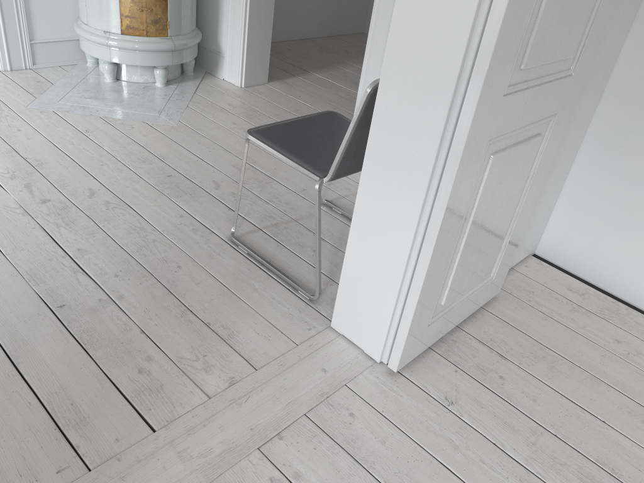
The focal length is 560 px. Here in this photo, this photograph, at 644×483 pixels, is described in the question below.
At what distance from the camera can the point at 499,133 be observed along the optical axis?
4.65 feet

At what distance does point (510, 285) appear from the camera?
2.25 metres

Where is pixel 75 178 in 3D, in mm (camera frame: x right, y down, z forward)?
(-1085, -267, 2459)

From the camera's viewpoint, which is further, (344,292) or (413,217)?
(344,292)

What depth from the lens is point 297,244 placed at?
227cm

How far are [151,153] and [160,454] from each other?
5.73 feet

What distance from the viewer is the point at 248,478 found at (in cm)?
138

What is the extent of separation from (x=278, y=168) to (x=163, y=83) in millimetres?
1232

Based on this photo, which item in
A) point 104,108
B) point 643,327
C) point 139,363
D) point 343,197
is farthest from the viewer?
point 104,108

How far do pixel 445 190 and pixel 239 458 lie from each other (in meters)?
0.85

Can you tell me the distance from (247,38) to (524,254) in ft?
7.39

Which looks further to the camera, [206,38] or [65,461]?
[206,38]

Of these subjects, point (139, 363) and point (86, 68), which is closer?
point (139, 363)

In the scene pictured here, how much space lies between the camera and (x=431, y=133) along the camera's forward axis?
1370mm

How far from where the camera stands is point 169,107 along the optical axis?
10.8 ft

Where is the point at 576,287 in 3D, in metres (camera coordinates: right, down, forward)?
(1.05, 0.20, 2.30)

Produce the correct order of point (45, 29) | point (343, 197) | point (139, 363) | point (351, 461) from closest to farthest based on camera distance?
point (351, 461) < point (139, 363) < point (343, 197) < point (45, 29)

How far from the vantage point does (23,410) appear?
1.45 metres

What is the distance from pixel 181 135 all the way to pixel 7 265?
1294 millimetres

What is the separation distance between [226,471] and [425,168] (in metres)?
0.91

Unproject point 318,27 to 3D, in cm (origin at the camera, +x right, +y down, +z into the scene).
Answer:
(-3, -196, 515)

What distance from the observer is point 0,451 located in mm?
1346

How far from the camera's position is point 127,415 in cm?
148
